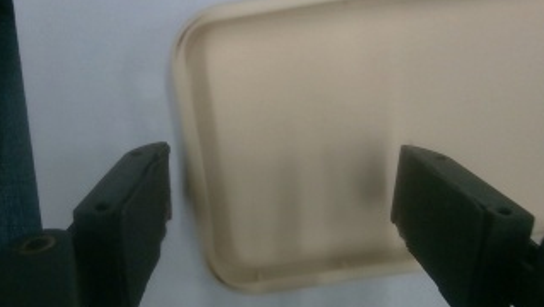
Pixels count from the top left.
Depth of point [63, 152] from the viewer, in inches? Return JSON. Answer: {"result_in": 4.4}
Looking at this photo, what's the depth of point [348, 140], in inches? Return JSON. Answer: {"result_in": 4.6}
Please report the distance between the lens and point [219, 164]. Measure in inches. Return JSON. Answer: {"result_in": 4.6}
What depth does the camera see point [543, 190] at, in inches? Return JSON. Answer: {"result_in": 4.9}
